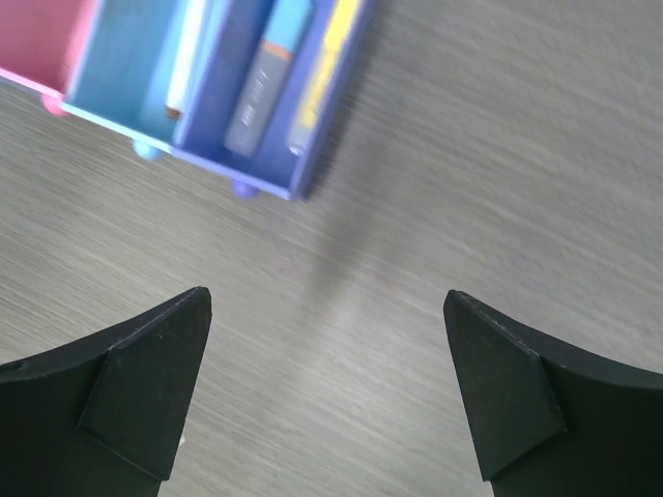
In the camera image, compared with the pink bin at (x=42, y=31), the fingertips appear lower.
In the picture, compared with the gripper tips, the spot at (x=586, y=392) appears lower.
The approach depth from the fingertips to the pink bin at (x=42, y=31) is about 22 centimeters.
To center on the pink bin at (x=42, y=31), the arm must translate left.
